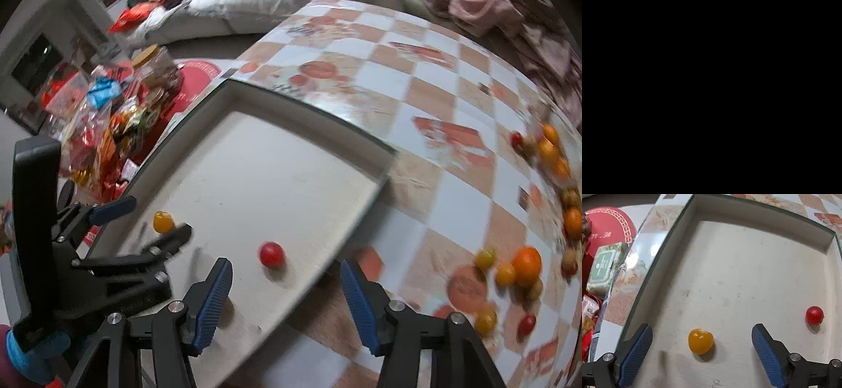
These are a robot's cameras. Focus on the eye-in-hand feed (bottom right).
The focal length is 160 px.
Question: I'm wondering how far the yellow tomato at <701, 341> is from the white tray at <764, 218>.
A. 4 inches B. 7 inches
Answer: B

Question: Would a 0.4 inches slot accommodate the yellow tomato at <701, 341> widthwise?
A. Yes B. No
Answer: B

